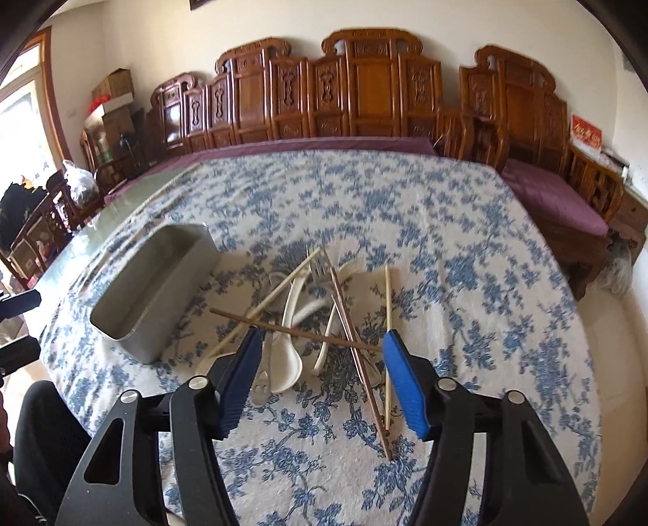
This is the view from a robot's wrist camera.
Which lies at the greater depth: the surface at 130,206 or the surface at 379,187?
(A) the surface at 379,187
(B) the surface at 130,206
B
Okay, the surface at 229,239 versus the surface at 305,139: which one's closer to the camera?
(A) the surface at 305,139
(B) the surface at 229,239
B
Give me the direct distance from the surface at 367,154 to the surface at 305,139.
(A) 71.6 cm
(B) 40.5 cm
A
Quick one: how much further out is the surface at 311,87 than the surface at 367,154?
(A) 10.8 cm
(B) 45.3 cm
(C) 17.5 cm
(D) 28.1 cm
B
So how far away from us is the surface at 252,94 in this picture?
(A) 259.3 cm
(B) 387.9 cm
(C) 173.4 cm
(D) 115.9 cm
D
